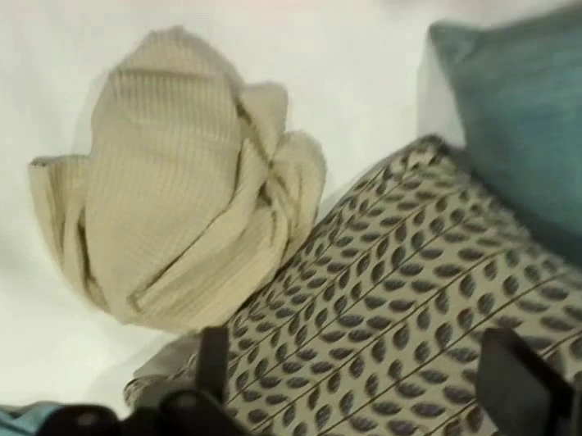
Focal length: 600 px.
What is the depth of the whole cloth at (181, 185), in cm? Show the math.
True size: about 29.2 cm
Endpoints: (85, 297), (269, 84)
Size in pixels = sqrt((269 - 85)^2 + (297 - 84)^2) = 281 px
Depth = focal length * true size / size in pixels = 600 * 29.2 / 281 = 62.3 cm
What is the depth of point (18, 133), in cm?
60.1
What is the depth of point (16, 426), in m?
0.704
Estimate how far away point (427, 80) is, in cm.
58.0
